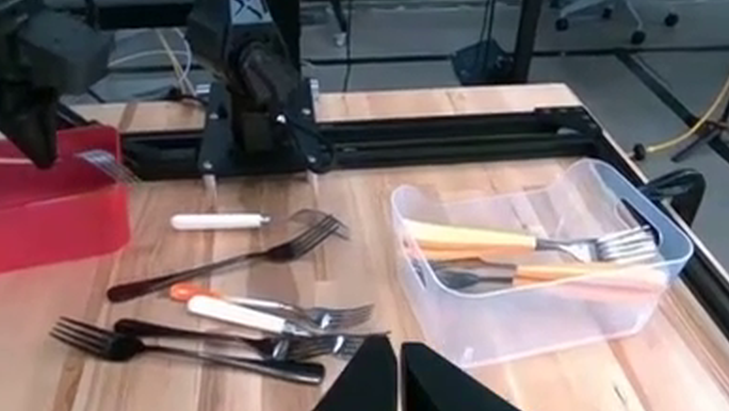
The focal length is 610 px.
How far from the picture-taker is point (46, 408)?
408 millimetres

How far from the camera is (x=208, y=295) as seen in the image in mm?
496

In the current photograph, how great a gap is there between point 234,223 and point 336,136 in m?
0.18

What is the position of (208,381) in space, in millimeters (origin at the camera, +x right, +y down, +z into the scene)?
(-113, 127, 428)

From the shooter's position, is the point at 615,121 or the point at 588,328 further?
the point at 615,121

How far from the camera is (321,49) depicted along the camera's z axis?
3.10 meters

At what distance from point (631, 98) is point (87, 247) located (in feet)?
8.92

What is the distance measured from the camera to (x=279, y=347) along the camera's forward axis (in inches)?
17.73

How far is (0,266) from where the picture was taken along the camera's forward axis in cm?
51.5

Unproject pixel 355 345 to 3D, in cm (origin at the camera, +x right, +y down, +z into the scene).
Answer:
(-0.7, 10.7, 45.9)

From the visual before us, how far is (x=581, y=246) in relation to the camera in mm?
491

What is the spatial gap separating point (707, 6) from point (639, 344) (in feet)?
13.08

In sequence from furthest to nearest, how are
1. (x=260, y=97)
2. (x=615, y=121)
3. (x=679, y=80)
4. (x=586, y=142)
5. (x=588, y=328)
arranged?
(x=679, y=80) → (x=615, y=121) → (x=586, y=142) → (x=260, y=97) → (x=588, y=328)

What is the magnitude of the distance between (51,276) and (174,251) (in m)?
0.10

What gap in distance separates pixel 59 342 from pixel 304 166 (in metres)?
0.29

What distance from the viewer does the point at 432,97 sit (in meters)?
0.80

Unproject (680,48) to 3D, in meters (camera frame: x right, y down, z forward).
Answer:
(1.649, -0.813, 3.268)

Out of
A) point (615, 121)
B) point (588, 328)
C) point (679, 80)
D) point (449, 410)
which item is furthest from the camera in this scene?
point (679, 80)

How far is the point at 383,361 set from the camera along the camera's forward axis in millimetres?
92

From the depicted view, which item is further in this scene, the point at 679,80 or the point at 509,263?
the point at 679,80

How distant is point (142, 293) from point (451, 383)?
46.5cm

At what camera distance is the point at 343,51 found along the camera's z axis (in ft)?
10.10

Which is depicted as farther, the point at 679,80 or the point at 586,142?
the point at 679,80
